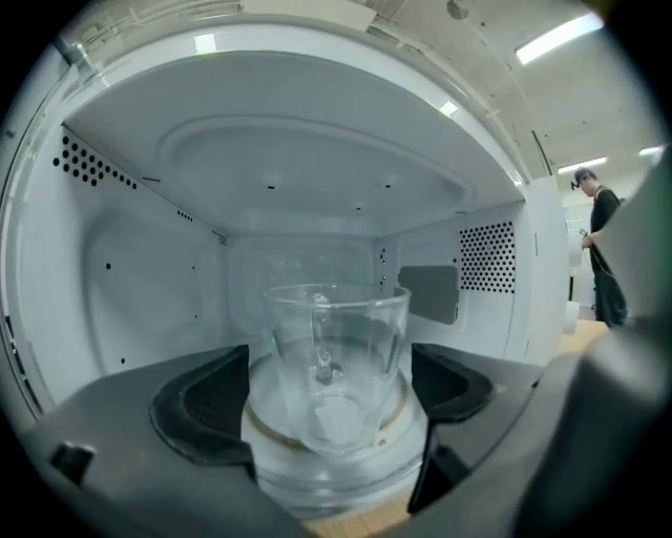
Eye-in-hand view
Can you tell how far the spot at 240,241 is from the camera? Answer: roughly 0.247 meters
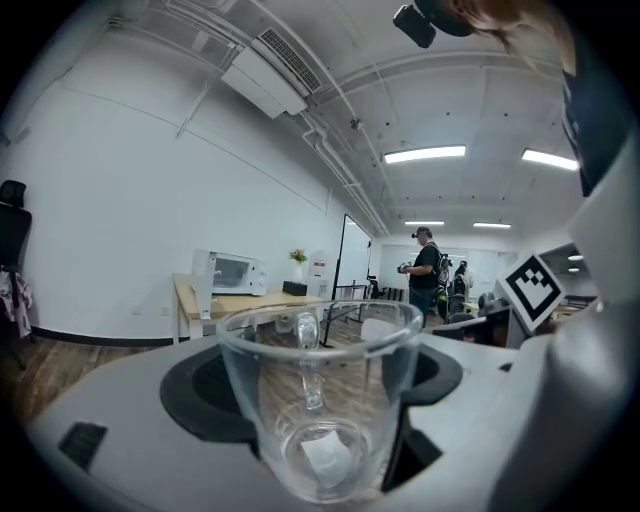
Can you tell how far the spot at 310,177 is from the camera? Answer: roughly 2.642 meters
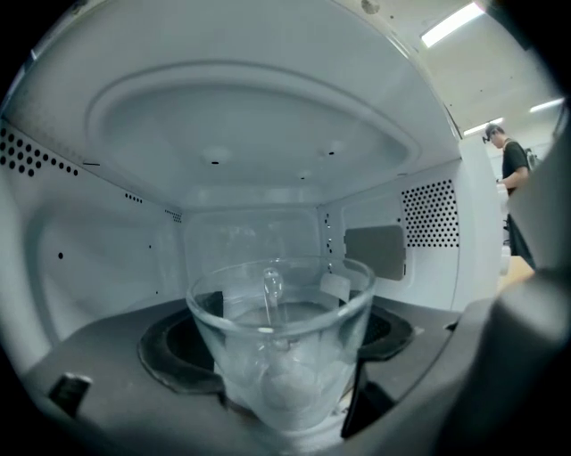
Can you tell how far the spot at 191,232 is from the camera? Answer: roughly 0.217 meters
